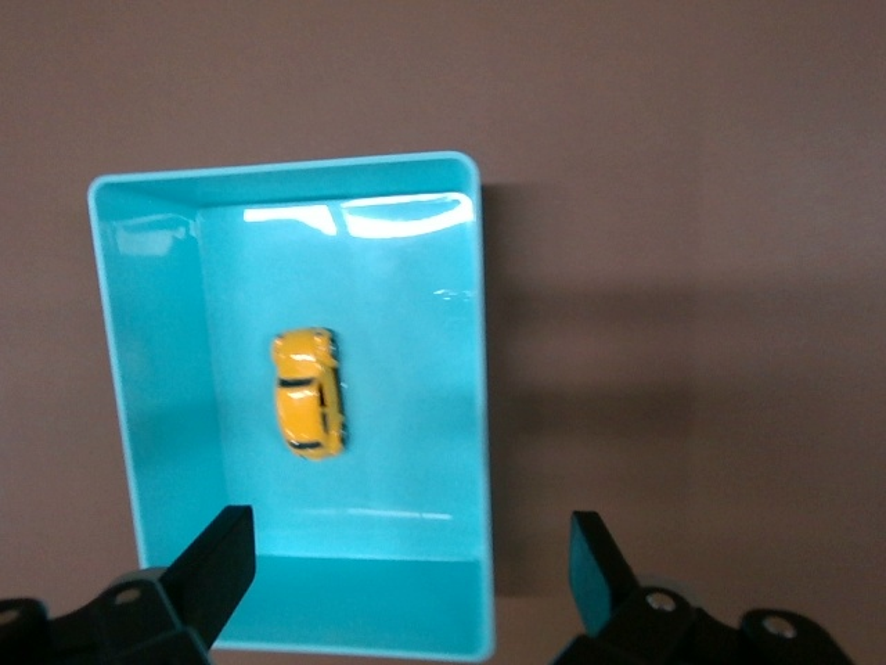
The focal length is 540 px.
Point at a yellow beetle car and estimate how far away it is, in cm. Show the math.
Location: (309, 401)
Endpoints: (300, 329), (315, 459)
Span in pixels = √((315 - 300)² + (459 - 329)²) = 131 px
Real span ≈ 10.5 cm
Distance = focal length × real span / span in pixels = 540 × 10.5 / 131 = 43.3 cm
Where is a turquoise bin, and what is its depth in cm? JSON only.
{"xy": [219, 259], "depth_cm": 42.9}
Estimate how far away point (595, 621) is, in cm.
12.2
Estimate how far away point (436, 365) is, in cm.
42.3
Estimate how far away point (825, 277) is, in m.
0.38
